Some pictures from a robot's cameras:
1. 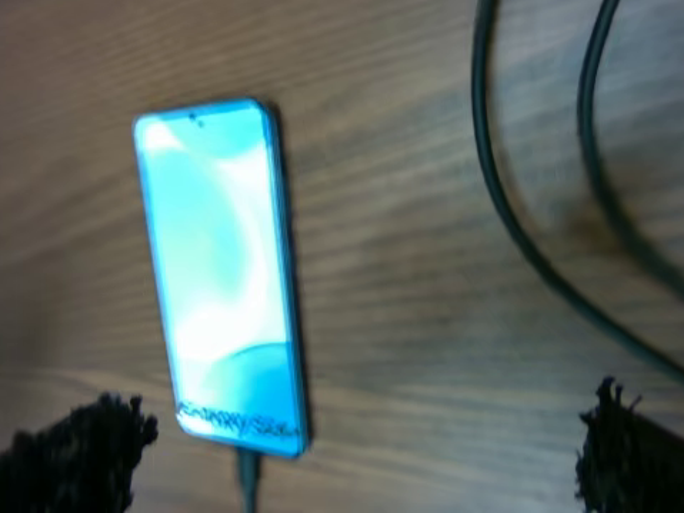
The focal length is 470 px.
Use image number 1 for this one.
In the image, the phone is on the left.
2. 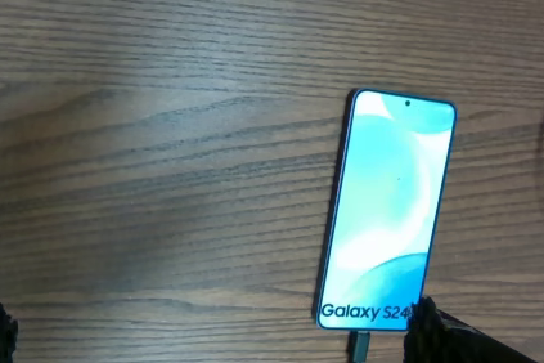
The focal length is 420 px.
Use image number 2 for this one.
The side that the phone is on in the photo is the right.
